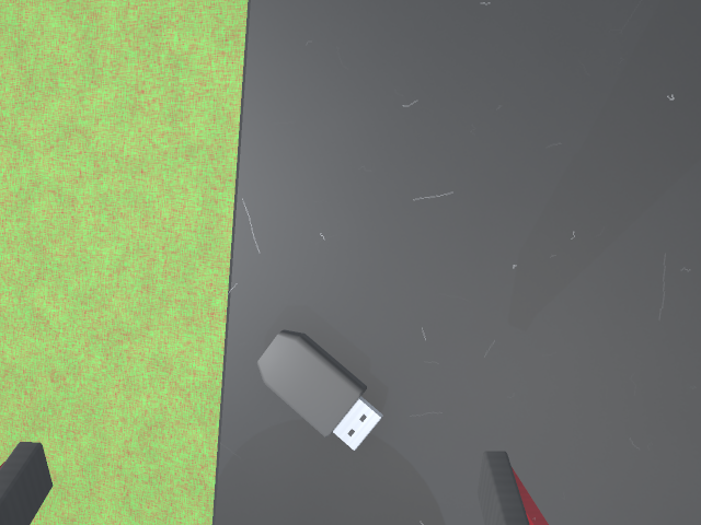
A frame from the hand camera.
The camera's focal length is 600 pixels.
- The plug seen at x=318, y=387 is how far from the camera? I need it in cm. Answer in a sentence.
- Looking through the camera, the plug seen at x=318, y=387 is about 18.6 centimeters away.
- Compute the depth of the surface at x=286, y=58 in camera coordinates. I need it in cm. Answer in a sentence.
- The surface at x=286, y=58 sits 19.0 centimeters from the camera.
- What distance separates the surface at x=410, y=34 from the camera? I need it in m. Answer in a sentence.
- The distance between the lens and the surface at x=410, y=34 is 0.179 meters.
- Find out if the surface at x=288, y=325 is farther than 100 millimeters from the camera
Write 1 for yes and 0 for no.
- 1
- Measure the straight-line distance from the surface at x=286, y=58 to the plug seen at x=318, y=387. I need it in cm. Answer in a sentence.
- The straight-line distance between the surface at x=286, y=58 and the plug seen at x=318, y=387 is 10.3 centimeters.
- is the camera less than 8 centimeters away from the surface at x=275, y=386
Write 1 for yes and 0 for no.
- 0
